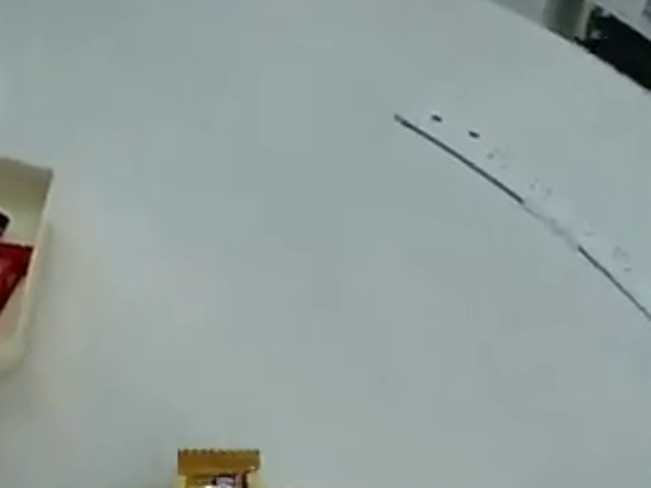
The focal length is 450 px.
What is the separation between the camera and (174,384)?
0.185 meters

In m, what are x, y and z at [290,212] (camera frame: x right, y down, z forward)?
(-0.021, -0.019, 0.270)

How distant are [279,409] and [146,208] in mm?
146

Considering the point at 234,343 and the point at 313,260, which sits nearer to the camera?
the point at 234,343

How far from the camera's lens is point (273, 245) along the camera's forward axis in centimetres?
25.0

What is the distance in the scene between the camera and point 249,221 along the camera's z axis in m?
0.260

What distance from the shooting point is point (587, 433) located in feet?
0.655

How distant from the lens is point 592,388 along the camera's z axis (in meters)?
0.219

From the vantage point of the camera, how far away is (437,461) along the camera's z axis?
18.1 cm

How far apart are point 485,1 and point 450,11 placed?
7.73 inches

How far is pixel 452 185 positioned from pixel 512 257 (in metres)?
0.070

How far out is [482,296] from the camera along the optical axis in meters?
0.250

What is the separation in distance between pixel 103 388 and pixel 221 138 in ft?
0.653

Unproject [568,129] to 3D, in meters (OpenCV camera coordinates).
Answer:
(0.267, -0.127, 0.428)

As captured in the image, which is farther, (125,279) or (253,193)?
(253,193)

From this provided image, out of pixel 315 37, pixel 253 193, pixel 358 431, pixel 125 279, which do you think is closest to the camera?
pixel 358 431

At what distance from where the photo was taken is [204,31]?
1.508 feet
